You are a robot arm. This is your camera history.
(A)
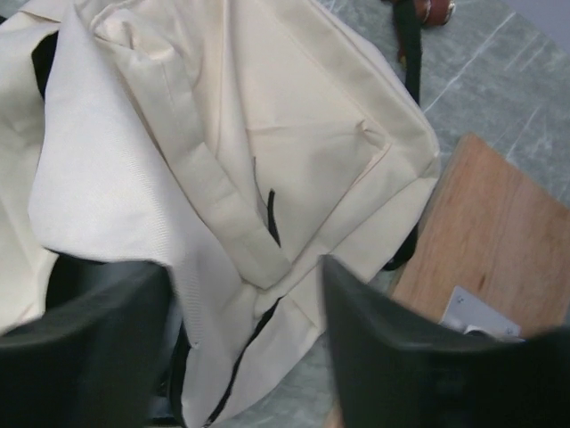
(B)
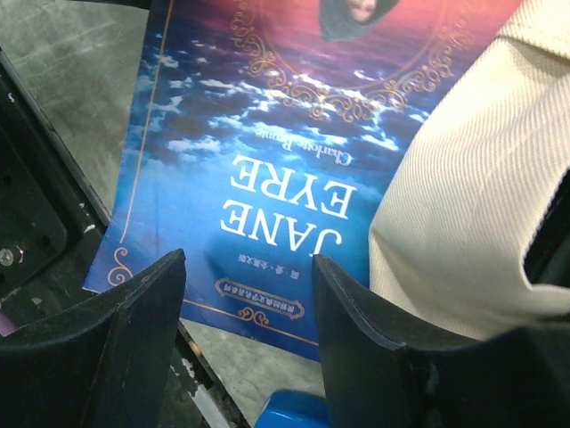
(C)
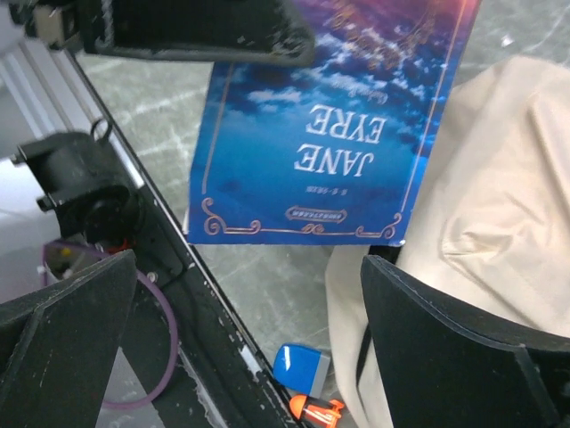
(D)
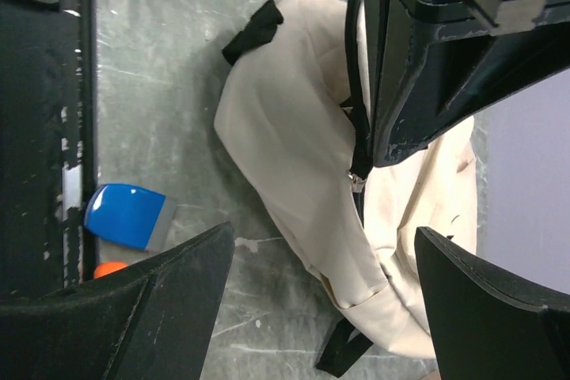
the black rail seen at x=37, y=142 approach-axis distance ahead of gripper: 0.084 m.
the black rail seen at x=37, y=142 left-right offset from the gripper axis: Left: 0.191 m.
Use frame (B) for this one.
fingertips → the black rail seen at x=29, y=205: 0.138 m.
